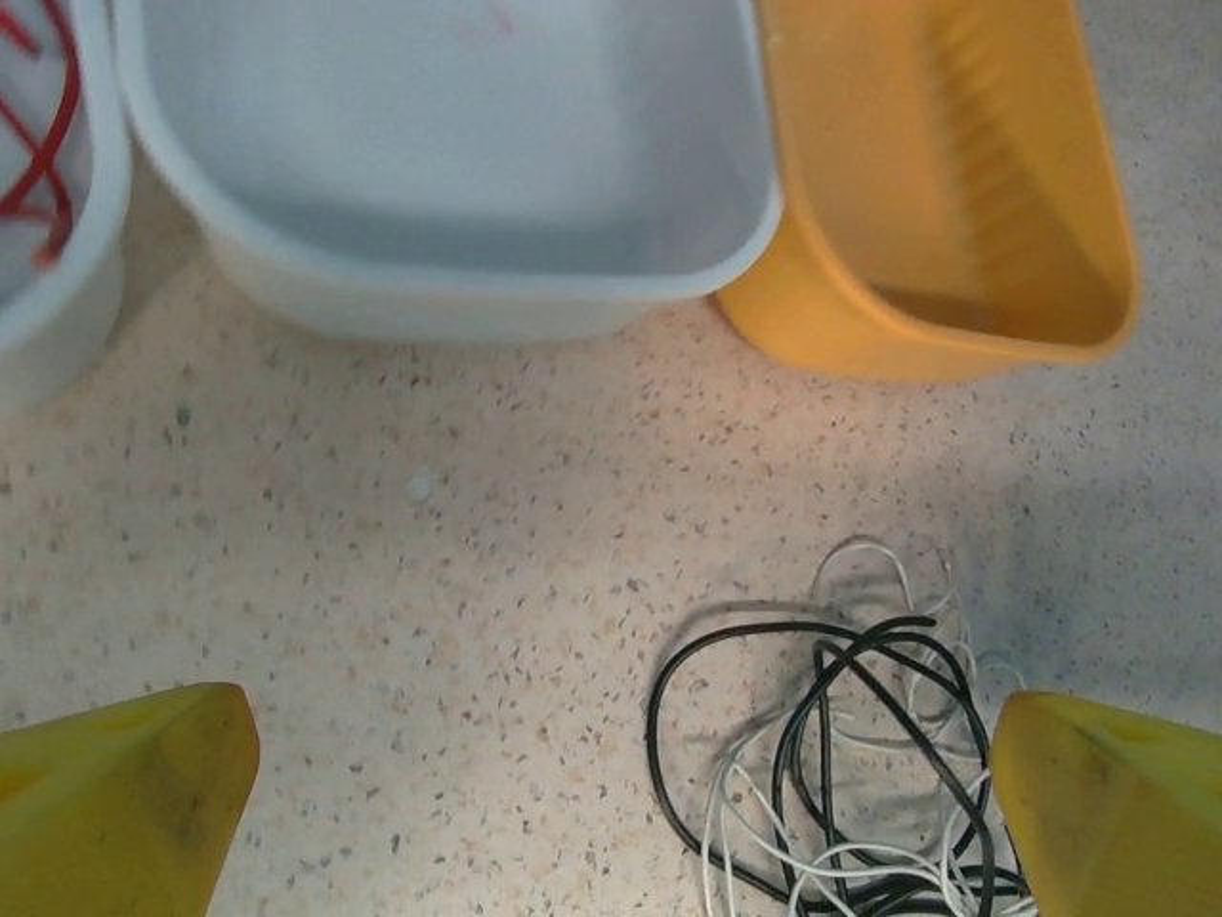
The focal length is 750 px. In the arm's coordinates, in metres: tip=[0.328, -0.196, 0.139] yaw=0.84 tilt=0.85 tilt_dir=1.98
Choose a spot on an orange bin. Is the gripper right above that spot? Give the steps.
Orange bin: at (951, 247)
Where the gripper would land: (425, 698)
Gap right in the image ≈ 0.214 m
Gap up in the image ≈ 0.189 m
Image right, in the arm's axes = (cos(yaw), sin(yaw)) = (cos(0.84), sin(0.84)) = (0.667, 0.745)
Image up, in the arm's axes = (-sin(yaw), cos(yaw)) = (-0.745, 0.667)
Move = gap right × image right + gap up × image up = 0.214 × (0.667, 0.745) + 0.189 × (-0.745, 0.667) = (0.002, 0.285) m
Target = tip + move = (0.328, -0.196) + (0.002, 0.285) = (0.330, 0.089) m
Length of the move = √(0.002² + 0.285²) = 0.285 m
Lined up (within 0.02 m)? 0.285 ≥ 0.02, so no
